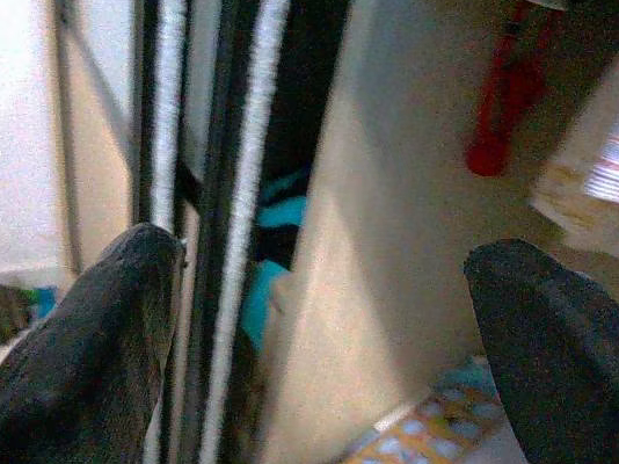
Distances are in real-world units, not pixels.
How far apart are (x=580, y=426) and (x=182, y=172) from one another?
25.6 cm

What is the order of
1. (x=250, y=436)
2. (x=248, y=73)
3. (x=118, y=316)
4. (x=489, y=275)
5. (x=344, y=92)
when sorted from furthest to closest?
(x=250, y=436) > (x=344, y=92) > (x=248, y=73) > (x=489, y=275) > (x=118, y=316)

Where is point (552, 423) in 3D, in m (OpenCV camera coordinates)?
(0.037, 0.029, 0.073)

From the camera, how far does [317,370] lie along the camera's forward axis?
1.733ft

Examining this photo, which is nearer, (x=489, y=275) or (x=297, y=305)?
(x=489, y=275)

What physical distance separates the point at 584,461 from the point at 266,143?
205 mm

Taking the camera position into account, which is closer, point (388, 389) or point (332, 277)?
point (332, 277)

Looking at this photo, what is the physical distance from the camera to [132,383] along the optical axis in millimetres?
70

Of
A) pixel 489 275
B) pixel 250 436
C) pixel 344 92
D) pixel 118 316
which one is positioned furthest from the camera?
pixel 250 436

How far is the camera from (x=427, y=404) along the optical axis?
61.6 centimetres

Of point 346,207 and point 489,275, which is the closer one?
point 489,275

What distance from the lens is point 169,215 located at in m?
0.297

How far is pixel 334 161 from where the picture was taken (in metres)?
0.375

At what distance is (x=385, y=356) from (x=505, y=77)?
354 mm

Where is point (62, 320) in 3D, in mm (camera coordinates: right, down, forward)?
(-34, 12, 63)

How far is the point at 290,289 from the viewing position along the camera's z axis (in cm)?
43.1

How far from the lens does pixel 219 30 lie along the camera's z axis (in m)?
0.228

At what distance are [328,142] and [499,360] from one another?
288 mm

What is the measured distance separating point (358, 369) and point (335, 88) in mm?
365

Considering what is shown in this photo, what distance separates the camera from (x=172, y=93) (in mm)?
258

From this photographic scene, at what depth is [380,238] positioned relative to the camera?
0.462 m

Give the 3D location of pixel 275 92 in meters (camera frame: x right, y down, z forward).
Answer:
(-0.017, -0.071, 0.237)
